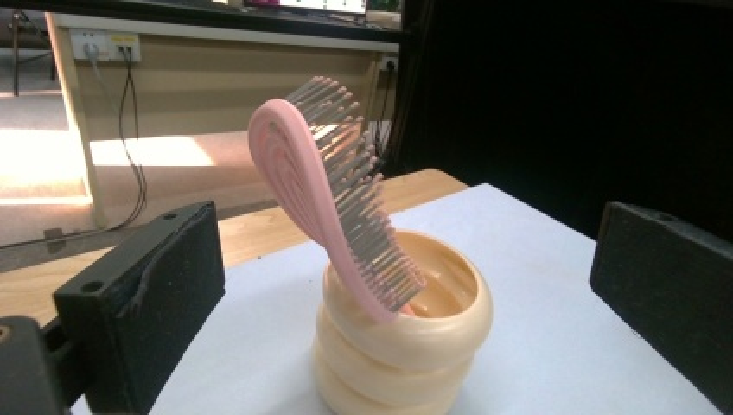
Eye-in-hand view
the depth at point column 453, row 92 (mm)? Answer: 1392mm
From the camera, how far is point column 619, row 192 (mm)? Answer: 1059mm
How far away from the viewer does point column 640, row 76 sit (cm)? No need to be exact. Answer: 97cm
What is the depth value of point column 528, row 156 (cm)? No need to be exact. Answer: 123cm
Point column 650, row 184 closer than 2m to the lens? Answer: yes
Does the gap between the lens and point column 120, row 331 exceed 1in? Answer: yes
